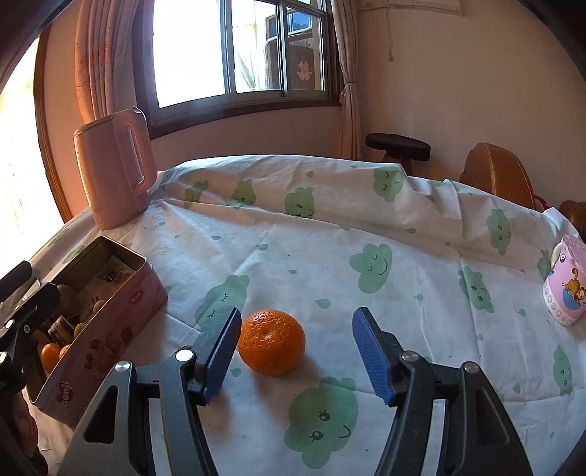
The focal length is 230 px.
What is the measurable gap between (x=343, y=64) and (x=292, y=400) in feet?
7.702

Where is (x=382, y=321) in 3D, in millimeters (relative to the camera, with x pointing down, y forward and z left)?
(57, 171, -73)

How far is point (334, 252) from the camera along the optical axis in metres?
0.240

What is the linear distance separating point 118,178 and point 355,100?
218.6 cm

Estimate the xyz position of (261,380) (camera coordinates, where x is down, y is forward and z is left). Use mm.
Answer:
(90, 138, 24)

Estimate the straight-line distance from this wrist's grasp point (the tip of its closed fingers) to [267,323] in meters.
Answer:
0.024

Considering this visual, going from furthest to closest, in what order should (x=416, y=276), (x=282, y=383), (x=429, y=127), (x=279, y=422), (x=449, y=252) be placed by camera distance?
(x=429, y=127) > (x=449, y=252) > (x=416, y=276) > (x=282, y=383) > (x=279, y=422)

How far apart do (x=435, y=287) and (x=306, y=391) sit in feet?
0.507

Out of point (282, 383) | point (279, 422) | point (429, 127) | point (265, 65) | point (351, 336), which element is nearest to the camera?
point (279, 422)

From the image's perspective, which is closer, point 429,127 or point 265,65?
point 265,65

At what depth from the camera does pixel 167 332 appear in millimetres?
168

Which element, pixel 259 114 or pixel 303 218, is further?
pixel 259 114

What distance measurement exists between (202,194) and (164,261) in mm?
147

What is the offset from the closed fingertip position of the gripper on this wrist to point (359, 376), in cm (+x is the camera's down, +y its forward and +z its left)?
(5.1, 0.7, -4.4)

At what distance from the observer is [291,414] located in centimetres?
11.8

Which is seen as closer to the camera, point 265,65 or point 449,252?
point 449,252

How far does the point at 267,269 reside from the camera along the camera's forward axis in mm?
225

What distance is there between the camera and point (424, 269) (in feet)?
0.682

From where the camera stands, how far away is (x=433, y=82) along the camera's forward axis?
135.9cm

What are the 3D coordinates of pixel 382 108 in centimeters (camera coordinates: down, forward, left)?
(-149.3, 185.9, -90.7)

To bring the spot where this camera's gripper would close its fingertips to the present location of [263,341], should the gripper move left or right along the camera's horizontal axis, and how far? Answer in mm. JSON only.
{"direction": "left", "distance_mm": 21}

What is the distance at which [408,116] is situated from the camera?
1.743 metres

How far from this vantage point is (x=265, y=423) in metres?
0.113

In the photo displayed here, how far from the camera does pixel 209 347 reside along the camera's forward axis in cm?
7.9

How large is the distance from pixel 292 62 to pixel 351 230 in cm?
187.6

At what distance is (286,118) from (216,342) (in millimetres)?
1725

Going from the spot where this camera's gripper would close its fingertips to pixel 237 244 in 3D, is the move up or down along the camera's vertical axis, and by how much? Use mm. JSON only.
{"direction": "up", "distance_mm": 45}
